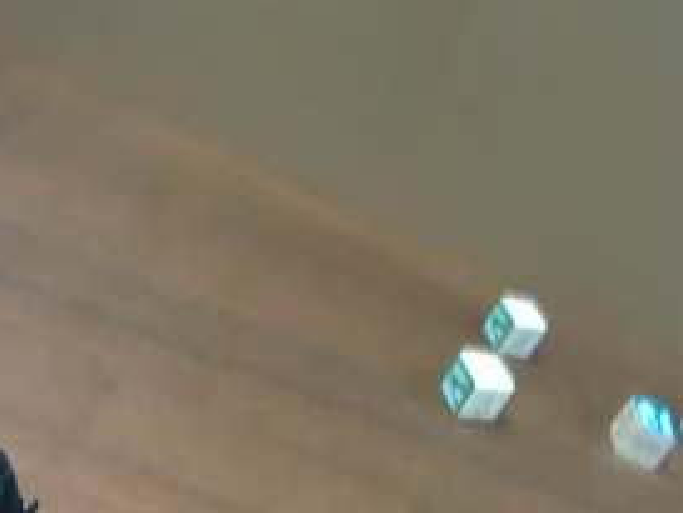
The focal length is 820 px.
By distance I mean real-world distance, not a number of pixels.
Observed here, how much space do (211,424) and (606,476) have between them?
257 mm

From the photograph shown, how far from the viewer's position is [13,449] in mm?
352

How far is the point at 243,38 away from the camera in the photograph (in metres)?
0.606

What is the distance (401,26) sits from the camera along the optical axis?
582mm

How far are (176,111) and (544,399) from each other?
0.352m

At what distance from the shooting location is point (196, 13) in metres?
0.601

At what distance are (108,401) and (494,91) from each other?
35.6cm

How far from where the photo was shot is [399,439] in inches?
17.91

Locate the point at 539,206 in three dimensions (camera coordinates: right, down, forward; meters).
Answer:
(0.159, -0.040, 0.638)

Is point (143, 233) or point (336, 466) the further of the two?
point (143, 233)

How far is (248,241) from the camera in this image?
1.814ft

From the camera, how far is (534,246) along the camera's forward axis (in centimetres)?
65.5

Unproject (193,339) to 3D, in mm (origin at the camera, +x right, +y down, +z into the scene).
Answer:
(-78, 44, 453)

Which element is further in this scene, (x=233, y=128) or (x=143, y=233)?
(x=233, y=128)

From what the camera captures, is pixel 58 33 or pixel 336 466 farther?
pixel 58 33

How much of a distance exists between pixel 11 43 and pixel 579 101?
433mm

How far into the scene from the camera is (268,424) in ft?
1.388

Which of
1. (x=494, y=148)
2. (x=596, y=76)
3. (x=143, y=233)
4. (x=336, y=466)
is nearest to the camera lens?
(x=336, y=466)

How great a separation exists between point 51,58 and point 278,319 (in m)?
0.297

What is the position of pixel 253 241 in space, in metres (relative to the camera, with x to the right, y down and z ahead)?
(-0.057, -0.011, 0.556)

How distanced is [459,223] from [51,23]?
1.142 feet

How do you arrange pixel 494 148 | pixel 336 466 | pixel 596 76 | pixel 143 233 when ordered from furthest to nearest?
pixel 494 148
pixel 596 76
pixel 143 233
pixel 336 466

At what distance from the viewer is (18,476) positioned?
34.3 centimetres
